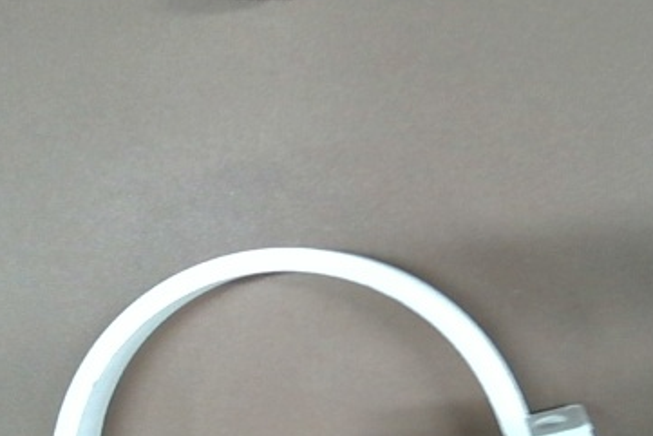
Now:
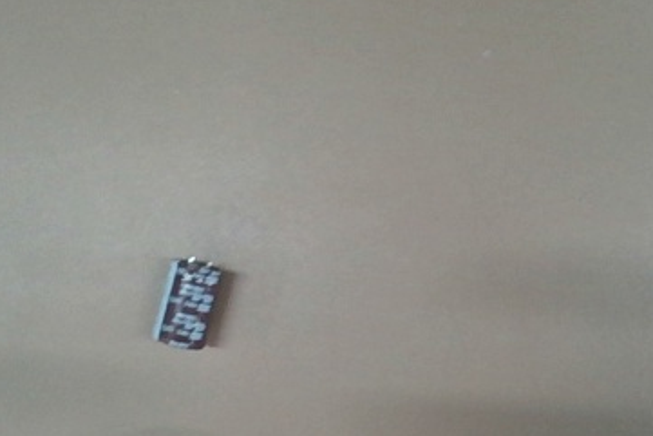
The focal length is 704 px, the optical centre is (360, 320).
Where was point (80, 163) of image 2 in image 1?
out of view
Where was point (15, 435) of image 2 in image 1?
[2, 245]
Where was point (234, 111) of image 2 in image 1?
out of view
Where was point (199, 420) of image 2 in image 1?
[303, 136]
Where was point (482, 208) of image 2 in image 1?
out of view
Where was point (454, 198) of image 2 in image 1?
out of view
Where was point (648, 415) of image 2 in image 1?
out of view
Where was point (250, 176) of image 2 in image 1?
out of view
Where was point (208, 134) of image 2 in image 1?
out of view
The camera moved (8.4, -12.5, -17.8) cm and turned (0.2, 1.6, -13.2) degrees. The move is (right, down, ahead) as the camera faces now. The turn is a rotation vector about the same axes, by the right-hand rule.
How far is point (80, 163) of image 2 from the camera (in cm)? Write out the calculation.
In image 1: out of view, so can't triangulate
Depth ≈ 40.8 cm
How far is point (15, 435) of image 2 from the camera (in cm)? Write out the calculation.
In image 1: (2, 245)
Lens distortion: small
With the camera's turn undone = (2, 245) rotated by (-0.2, -1.6, 13.2) degrees = (4, 163)
Shift in y = 163 - 435 = -272 px
Pixels from centre = 163 - 320 = -157 px
Depth = (focal length × move down - pixels from centre × move ahead) / shift = (704 × (-12.5) - (-157) × (-17.8)) / (-272) = (-8800 - 2794.6) / (-272) = -11594.6 / (-272) = 42.6 cm
